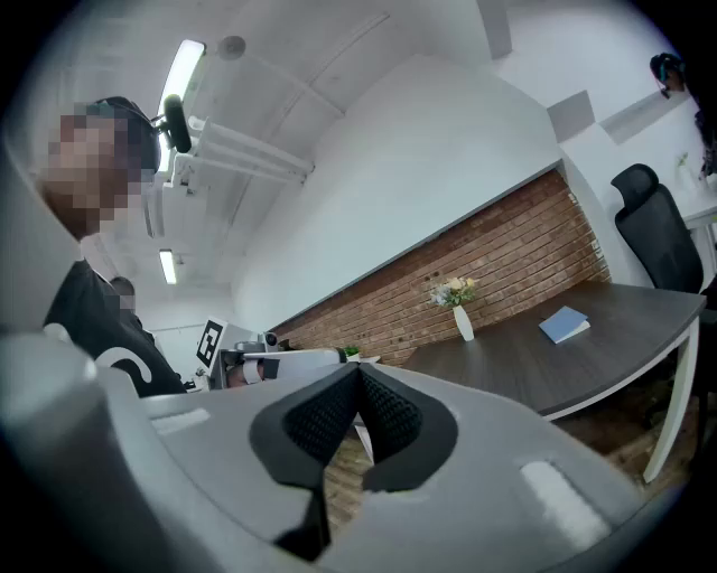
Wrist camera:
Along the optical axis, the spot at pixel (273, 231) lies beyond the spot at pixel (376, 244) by 3.2 ft.
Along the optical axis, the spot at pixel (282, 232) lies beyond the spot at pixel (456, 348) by 4.0 ft.
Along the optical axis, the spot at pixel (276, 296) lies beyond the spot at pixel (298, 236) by 1.2 ft.
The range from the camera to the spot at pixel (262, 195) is 6.8 ft.
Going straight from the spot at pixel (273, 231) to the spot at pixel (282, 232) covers 0.9 ft.
